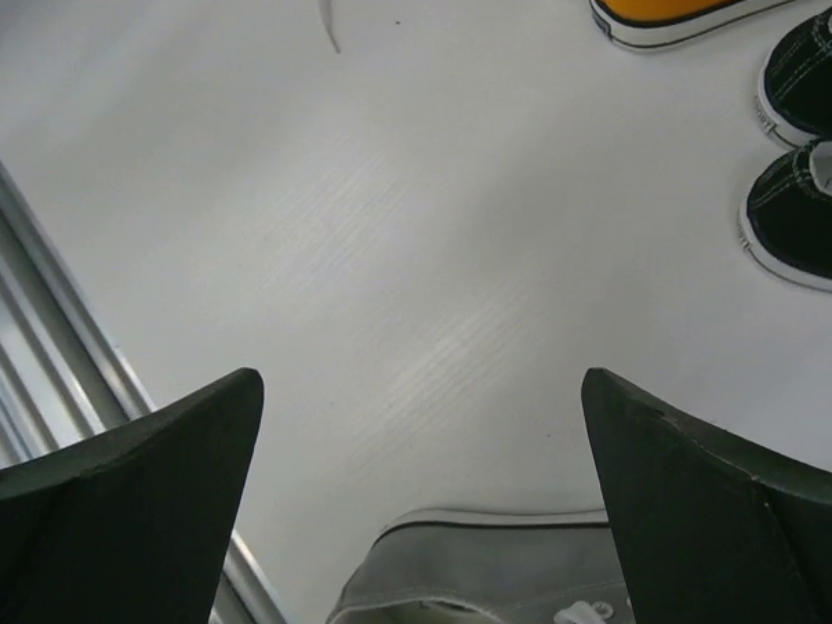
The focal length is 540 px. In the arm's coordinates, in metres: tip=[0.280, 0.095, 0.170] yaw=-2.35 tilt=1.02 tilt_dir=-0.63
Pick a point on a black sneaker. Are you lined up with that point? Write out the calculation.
Black sneaker: pixel (807, 218)
Going straight down, the gripper lands at: (493, 378)
Offset right in the image: about 0.142 m
Offset up in the image: about 0.067 m
Image right, in the arm's axes = (cos(yaw), sin(yaw)) = (cos(-2.35), sin(-2.35)) = (-0.703, -0.711)
Image up, in the arm's axes = (-sin(yaw), cos(yaw)) = (0.711, -0.703)
Move = offset right * image right + offset up * image up = 0.142 * (-0.703, -0.711) + 0.067 * (0.711, -0.703) = (-0.052, -0.148) m
Target = tip + move = (0.280, 0.095) + (-0.052, -0.148) = (0.228, -0.053) m
Length of the move = sqrt((-0.052)^2 + (-0.148)^2) = 0.157 m
Lined up (within 0.02 m)? 0.157 >= 0.02, so no
